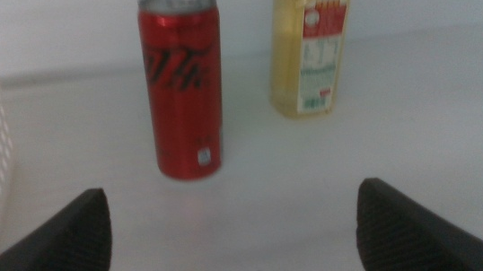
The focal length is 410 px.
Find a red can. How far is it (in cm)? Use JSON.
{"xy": [180, 83], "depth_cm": 28.4}
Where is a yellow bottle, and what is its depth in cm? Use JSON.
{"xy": [310, 38], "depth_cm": 37.4}
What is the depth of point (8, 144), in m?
0.354
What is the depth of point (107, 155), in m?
0.383
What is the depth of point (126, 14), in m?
0.512
